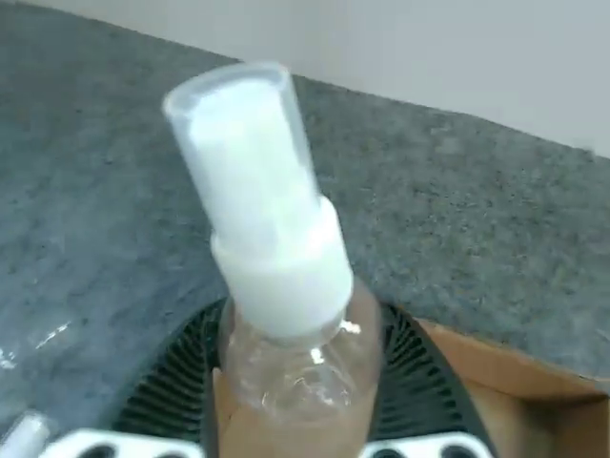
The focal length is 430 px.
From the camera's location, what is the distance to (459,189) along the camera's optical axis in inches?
10.23

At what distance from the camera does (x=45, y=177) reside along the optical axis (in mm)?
272

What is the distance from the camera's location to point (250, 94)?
7.2 centimetres

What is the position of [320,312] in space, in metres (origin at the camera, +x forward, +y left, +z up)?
(0.092, -0.001, -0.018)

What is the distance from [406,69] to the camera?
27.8cm

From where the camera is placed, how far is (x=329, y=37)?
28.2 centimetres

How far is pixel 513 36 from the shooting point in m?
0.237

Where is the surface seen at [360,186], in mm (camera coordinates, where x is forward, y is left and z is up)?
(264, -28, 26)

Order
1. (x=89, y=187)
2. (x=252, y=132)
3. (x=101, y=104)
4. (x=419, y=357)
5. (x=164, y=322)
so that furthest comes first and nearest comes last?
(x=101, y=104)
(x=89, y=187)
(x=164, y=322)
(x=419, y=357)
(x=252, y=132)

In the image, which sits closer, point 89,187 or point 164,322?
point 164,322

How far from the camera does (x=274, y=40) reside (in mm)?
299

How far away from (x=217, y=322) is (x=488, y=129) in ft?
0.785

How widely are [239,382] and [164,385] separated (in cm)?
2.2

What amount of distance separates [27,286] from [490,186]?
27.0 centimetres

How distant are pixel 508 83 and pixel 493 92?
0.010m

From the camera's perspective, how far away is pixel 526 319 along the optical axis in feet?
0.721
